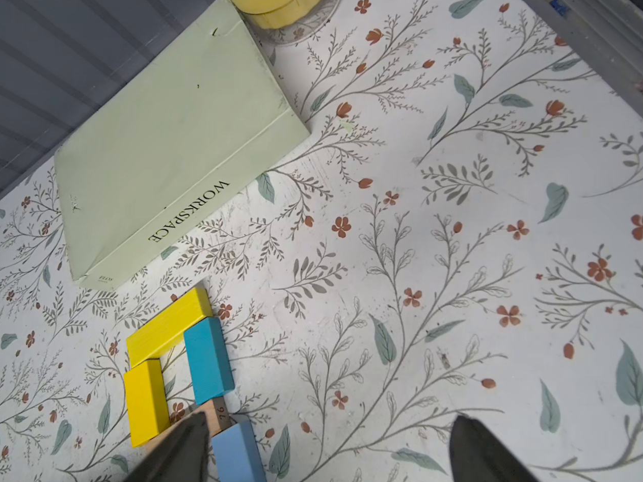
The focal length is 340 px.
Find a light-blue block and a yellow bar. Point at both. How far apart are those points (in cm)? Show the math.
Light-blue block: at (234, 444), depth ≈ 25.9 cm
Yellow bar: at (149, 344), depth ≈ 31.7 cm
Difference across the image ≈ 10.9 cm
Depth difference = 31.7 − 25.9 = 5.8 cm
Distance = √(difference across the image² + depth difference²) = √(10.9² + 5.8²) = 12.3 cm
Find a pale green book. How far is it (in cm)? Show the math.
Pixel: (200, 123)
Edge pixels: (63, 226), (267, 64)
Apparent size = √((267 − 63)² + (226 − 64)²) = 260 px
Real size ≈ 27.2 cm
Depth = focal length × real size / apparent size = 340 × 27.2 / 260 = 35.6 cm
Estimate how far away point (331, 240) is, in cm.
28.9
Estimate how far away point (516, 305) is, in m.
0.224
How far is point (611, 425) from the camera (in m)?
0.191
